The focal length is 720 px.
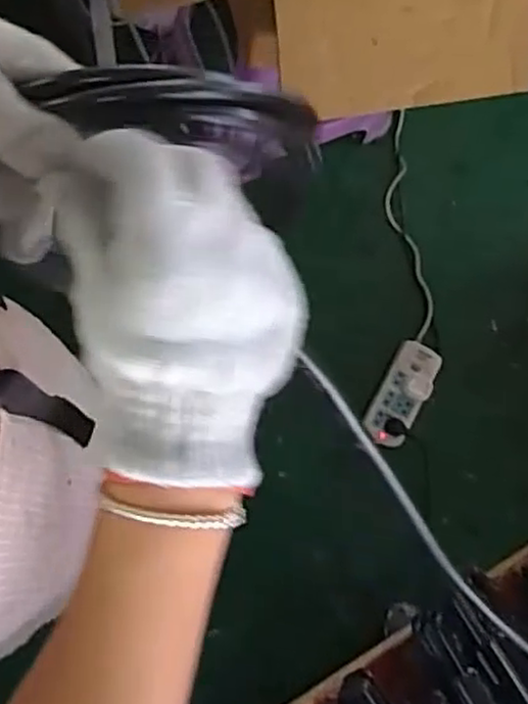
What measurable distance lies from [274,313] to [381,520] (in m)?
1.09

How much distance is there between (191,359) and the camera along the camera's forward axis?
25.5cm

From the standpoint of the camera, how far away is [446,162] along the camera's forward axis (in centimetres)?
144.0

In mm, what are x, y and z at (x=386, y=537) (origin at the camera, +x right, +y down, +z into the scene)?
(197, 303, 1295)

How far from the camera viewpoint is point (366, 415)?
1355 millimetres

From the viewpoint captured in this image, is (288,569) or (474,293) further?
(474,293)

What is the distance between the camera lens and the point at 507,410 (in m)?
1.41

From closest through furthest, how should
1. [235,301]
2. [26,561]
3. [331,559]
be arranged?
[235,301]
[26,561]
[331,559]

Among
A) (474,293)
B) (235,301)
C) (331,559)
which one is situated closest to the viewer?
(235,301)

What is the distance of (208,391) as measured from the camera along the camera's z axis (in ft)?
0.88

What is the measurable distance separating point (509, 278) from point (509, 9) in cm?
69.7

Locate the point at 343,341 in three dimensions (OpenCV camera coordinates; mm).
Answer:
(140, -28, 1368)

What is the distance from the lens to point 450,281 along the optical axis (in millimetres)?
1461

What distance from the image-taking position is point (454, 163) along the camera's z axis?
1.44 m

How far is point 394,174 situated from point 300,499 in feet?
2.12

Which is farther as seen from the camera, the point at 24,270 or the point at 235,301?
the point at 24,270

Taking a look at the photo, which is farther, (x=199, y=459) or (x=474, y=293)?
(x=474, y=293)

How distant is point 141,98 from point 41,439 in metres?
0.29

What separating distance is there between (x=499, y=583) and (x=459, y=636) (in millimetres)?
70

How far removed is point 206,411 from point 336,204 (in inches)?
47.65

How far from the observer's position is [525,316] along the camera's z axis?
4.768ft

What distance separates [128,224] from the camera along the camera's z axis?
0.25 meters

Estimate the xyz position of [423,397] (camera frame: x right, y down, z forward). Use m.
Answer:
(0.273, 0.071, 1.337)
